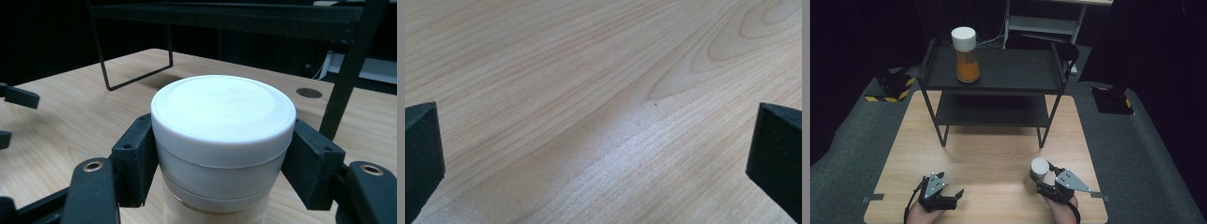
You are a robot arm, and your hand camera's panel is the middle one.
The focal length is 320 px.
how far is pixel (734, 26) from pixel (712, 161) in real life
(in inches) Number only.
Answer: 3.2
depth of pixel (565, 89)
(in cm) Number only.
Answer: 12.8
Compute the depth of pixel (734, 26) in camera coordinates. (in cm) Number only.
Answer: 16.3
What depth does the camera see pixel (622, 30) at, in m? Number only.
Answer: 0.154
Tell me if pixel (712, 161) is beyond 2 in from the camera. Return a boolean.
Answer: True
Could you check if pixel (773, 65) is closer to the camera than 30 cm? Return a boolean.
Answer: True
